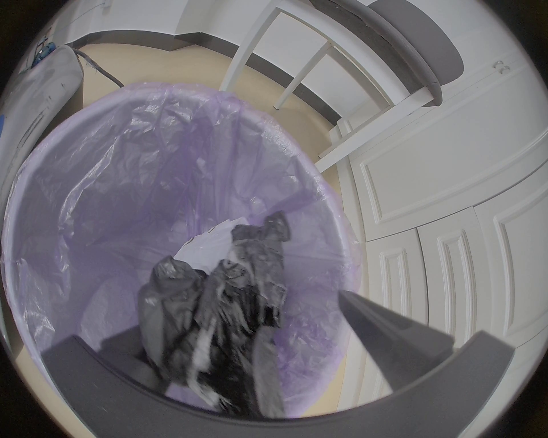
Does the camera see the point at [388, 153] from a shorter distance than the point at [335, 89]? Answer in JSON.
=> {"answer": true}
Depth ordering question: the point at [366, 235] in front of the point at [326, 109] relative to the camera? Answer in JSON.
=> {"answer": true}
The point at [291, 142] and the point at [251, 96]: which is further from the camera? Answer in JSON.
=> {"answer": "point at [251, 96]"}
